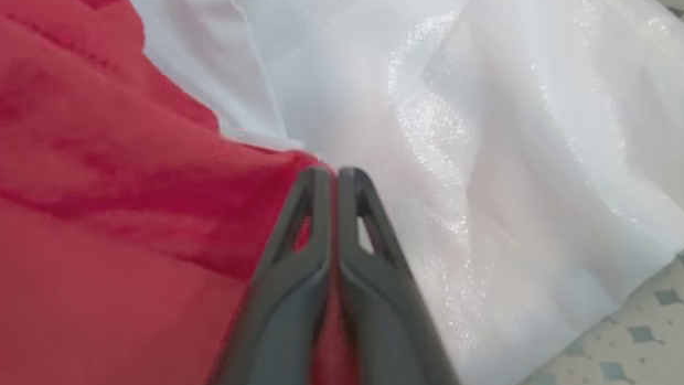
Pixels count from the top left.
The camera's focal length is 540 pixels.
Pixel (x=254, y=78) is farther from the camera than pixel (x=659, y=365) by 0.9 in.
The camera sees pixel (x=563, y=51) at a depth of 6.2 in.
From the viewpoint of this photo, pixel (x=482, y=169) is 6.6 in away.
